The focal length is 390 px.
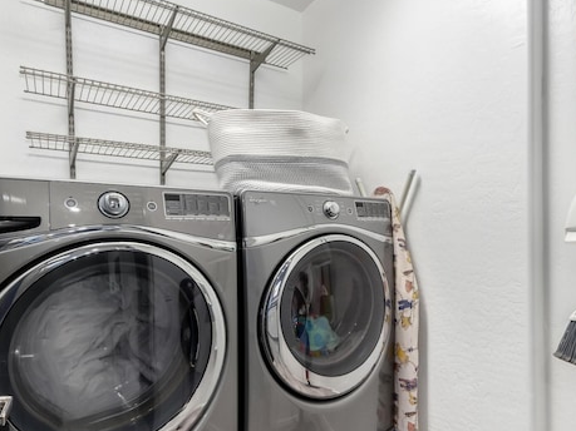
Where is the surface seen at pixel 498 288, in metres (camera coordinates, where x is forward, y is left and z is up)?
(1.16, -0.66, -0.23)

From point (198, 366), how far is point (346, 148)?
123cm

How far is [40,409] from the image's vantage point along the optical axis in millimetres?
957

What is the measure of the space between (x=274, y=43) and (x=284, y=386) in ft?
5.18

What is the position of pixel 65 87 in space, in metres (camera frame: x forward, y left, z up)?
(1.80, 0.93, 0.54)

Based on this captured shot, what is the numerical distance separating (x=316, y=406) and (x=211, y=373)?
381 millimetres

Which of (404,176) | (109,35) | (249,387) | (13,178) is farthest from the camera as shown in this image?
(109,35)

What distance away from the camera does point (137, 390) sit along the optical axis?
3.48 feet

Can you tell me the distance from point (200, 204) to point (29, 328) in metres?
0.49

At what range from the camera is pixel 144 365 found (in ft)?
3.54

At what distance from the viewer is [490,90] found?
4.02 ft

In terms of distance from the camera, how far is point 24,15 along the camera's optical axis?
1769mm

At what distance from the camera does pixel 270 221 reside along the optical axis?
123 cm

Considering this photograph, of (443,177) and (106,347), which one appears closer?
(106,347)

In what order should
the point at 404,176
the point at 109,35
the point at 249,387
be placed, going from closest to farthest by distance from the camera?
the point at 249,387 < the point at 404,176 < the point at 109,35

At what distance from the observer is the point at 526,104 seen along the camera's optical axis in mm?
1110

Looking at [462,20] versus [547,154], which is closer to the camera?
[547,154]

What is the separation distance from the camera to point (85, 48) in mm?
1860

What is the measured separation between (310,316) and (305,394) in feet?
0.79

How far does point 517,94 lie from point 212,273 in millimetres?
1051

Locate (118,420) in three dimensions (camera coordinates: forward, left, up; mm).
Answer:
(1026, 421, -517)

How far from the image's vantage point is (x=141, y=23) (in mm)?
1920
